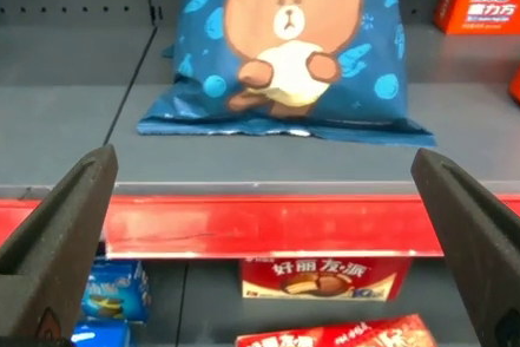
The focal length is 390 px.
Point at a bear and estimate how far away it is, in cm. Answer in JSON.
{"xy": [293, 10], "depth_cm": 26.2}
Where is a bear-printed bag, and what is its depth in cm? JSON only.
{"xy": [290, 43], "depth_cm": 26.1}
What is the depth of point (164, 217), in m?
0.250
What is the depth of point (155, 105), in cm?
29.6
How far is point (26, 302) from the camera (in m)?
0.068
